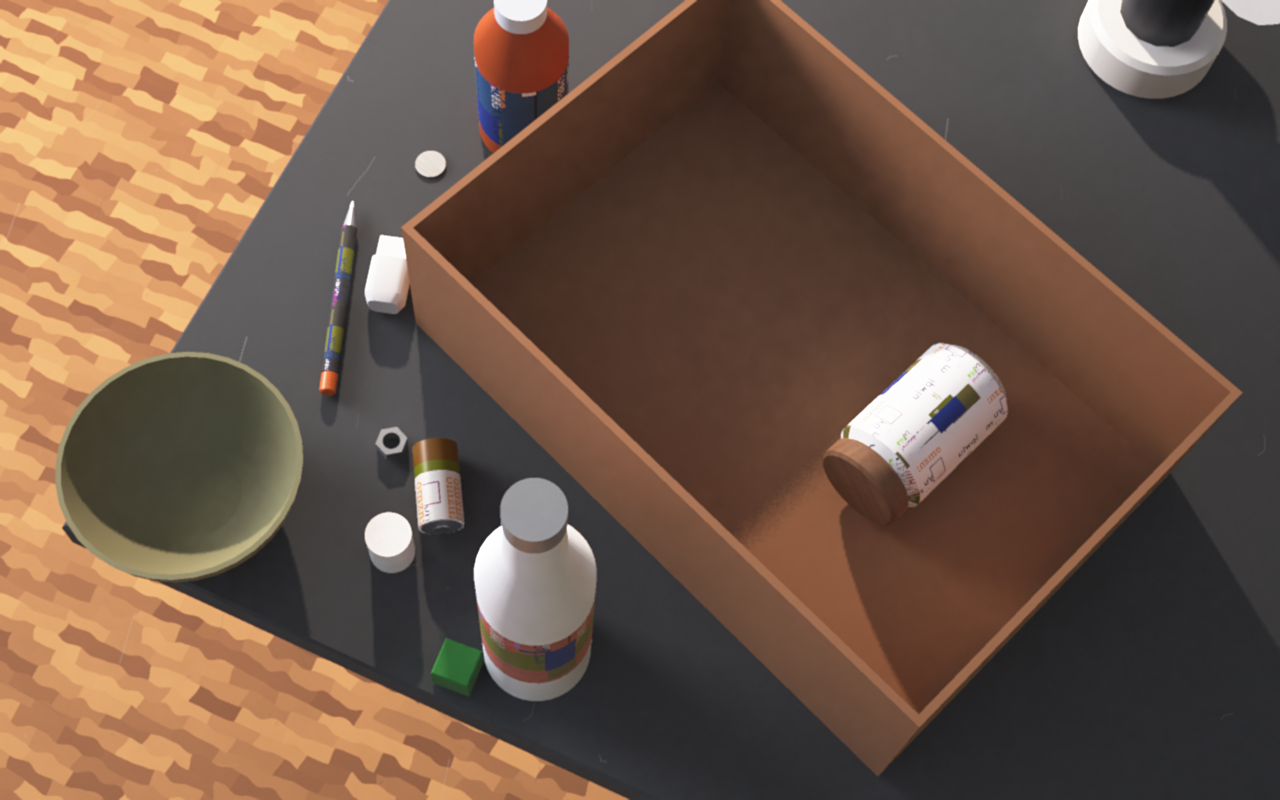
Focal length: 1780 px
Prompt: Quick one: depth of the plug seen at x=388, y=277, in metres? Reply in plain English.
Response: It's roughly 1.066 m from the lens.

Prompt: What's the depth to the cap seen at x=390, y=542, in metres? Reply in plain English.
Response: It's roughly 0.990 m from the lens.

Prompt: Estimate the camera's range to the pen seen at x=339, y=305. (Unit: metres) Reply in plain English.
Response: Depth: 1.069 m.

